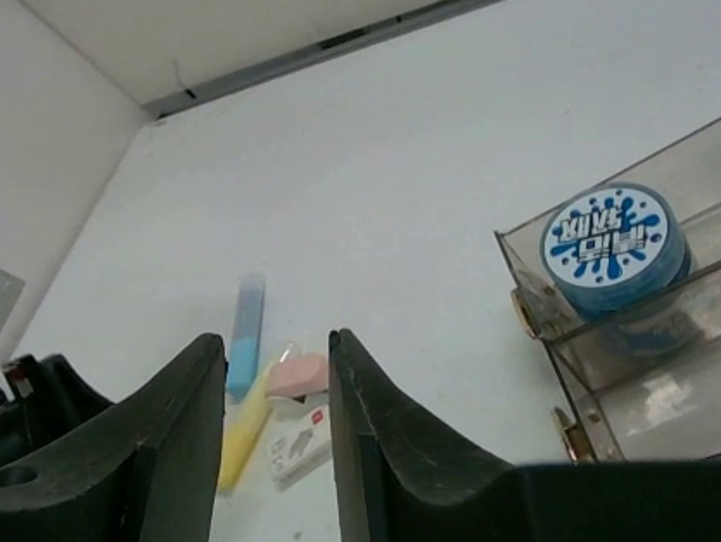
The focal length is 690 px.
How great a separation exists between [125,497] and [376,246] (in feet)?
1.56

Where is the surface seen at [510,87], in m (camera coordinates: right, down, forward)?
(0.120, -0.148, 0.558)

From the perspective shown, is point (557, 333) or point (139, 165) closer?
point (557, 333)

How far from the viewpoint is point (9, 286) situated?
37.1 centimetres

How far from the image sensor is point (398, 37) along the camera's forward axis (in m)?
0.71

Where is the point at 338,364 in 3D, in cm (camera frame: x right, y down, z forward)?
(-0.4, 1.7, 12.2)

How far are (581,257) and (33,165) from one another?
29.77 inches

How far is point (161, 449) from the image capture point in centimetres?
8.3

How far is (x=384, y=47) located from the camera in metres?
0.70

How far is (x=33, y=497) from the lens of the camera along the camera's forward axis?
0.06m

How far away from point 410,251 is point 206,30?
47.3cm

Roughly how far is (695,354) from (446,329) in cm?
14.9

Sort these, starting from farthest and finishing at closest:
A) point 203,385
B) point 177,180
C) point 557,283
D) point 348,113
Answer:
1. point 177,180
2. point 348,113
3. point 557,283
4. point 203,385

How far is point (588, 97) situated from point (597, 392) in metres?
0.23

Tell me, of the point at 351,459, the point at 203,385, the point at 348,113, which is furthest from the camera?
the point at 348,113

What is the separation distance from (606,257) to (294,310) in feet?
0.92

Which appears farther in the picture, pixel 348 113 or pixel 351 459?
pixel 348 113

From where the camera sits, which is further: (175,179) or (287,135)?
(175,179)

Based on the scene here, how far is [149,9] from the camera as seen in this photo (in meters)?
0.82

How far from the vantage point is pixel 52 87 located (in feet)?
2.91

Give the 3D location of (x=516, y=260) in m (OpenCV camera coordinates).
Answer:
(0.084, -0.006, 0.381)

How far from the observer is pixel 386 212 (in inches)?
21.95

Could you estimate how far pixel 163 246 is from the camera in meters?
0.74
